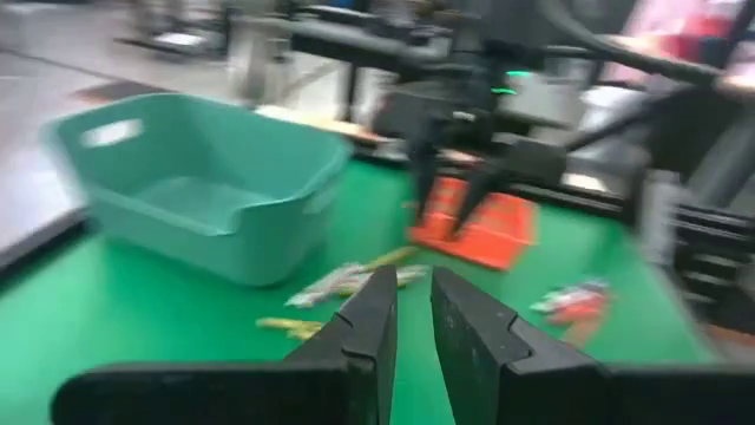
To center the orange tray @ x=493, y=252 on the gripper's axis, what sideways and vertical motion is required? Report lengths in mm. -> 128 mm right and 148 mm down
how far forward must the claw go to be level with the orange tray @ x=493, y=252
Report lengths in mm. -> About 334 mm
